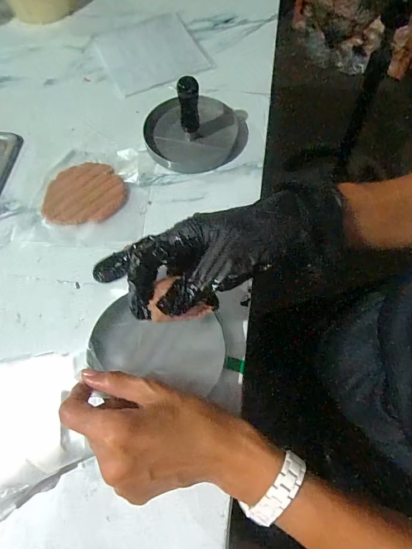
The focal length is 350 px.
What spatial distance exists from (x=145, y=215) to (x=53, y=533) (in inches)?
11.32

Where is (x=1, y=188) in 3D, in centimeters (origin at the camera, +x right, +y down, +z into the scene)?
(-22.9, -9.6, 40.3)

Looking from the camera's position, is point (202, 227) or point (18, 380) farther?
point (18, 380)

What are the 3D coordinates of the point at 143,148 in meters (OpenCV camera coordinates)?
(-0.074, -0.148, 0.422)

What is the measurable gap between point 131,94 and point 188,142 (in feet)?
0.381

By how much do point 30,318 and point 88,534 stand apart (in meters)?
0.185

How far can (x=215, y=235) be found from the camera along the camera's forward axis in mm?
239

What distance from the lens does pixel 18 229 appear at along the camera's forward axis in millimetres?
376

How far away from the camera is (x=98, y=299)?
0.340m

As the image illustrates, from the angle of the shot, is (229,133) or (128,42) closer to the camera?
(229,133)

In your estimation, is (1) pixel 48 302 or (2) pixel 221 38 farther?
(2) pixel 221 38

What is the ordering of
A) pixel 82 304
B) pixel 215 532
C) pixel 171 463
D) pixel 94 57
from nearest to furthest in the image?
pixel 171 463
pixel 215 532
pixel 82 304
pixel 94 57

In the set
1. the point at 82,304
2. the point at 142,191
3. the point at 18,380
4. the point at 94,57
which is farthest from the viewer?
the point at 94,57

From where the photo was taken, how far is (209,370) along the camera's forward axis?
0.995 feet

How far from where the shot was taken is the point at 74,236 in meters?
0.369

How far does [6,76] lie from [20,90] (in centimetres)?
3.6

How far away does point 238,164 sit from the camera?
41.4 cm

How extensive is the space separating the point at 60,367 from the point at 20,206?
19.4cm

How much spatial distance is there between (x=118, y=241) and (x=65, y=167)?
12.1 cm

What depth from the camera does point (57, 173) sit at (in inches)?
15.99

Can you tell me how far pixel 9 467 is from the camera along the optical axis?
259mm

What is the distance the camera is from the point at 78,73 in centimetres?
48.1

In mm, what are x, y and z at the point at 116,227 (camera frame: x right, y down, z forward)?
(-94, -49, 374)
